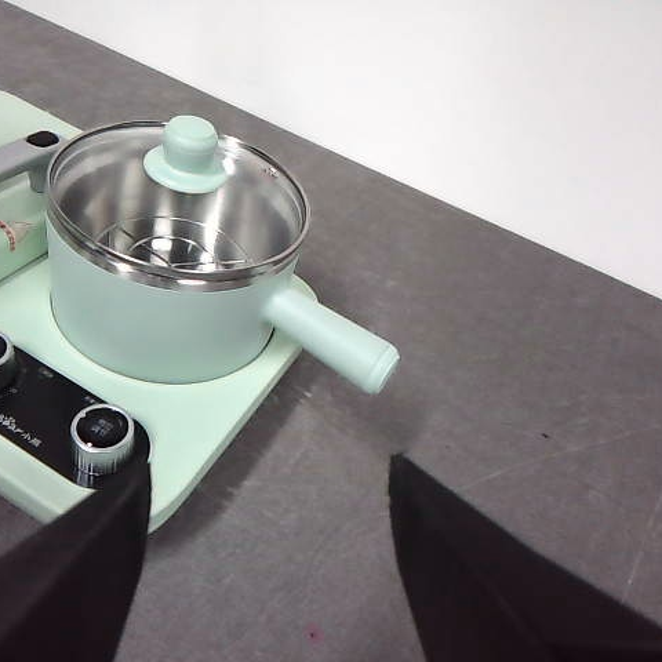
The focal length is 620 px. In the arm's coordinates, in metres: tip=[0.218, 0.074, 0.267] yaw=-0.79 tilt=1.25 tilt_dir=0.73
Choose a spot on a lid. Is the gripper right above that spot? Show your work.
Lid: pixel (173, 206)
Spot straight below the gripper: below the picture
Error right in the picture ≈ -0.047 m
Error up in the picture ≈ 0.278 m
Picture right, in the arm's axes = (cos(yaw), sin(yaw)) = (cos(-0.79), sin(-0.79)) = (0.704, -0.710)
Picture up, in the arm's axes = (-sin(yaw), cos(yaw)) = (0.710, 0.704)
Move = error right × picture right + error up × picture up = -0.047 × (0.704, -0.710) + 0.278 × (0.710, 0.704) = (0.164, 0.229) m
Goal = tip + move = (0.218, 0.074) + (0.164, 0.229) = (0.382, 0.303) m
Distance to move = √(0.164² + 0.229²) = 0.282 m
Lined up (within 0.02 m)? 0.282 ≥ 0.02, so no
